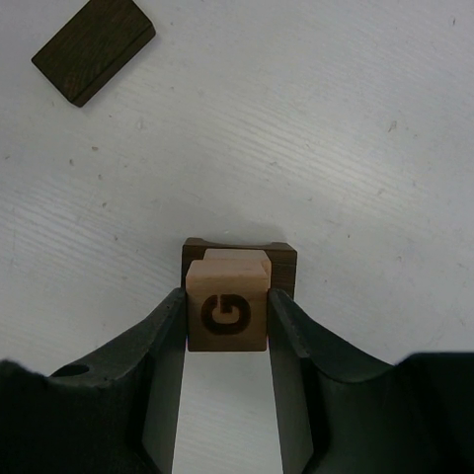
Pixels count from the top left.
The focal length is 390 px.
Operator: Which direction, right or left, in the camera's frame, would you tell someone to slide the dark brown block at column 110, row 30 so it sits level with the gripper side to side?
Robot: right
Operator: If you cropped rows off the bottom of the photo one at a time, which of the dark brown block at column 110, row 30 or the numbered tan cube at column 226, row 290 would disappear first?
Robot: the numbered tan cube
Operator: Suppose the picture is reflected across a vertical line. Would the dark brown block at column 110, row 30 then sit to the right or left of the numbered tan cube at column 226, row 290?
Robot: right
